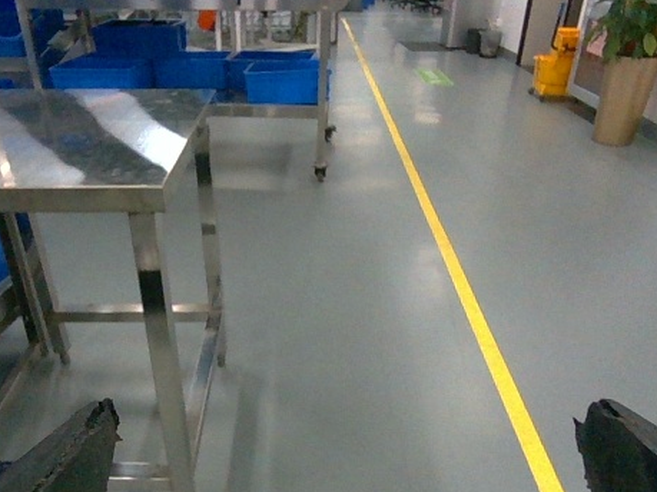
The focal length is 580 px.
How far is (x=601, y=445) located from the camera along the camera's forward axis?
0.095m

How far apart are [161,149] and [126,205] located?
181mm

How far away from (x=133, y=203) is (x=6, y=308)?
0.951 meters

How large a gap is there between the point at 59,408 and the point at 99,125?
32.68 inches

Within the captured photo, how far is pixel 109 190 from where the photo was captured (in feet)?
2.506

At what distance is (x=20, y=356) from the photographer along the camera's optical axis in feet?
4.990

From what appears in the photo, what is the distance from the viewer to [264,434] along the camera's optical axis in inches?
55.49

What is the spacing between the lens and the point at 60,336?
1571mm

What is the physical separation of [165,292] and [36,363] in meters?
0.970

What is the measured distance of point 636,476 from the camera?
86mm

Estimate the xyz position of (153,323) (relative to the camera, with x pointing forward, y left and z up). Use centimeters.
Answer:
(87.5, 27.3, -12.2)

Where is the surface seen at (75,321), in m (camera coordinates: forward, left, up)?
(1.542, 0.705, -0.209)

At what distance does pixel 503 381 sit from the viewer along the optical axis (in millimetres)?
1649

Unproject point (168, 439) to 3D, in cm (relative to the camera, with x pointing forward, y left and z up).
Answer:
(99.6, 28.9, -35.0)

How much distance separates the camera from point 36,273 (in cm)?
146.3

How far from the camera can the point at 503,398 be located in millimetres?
1577
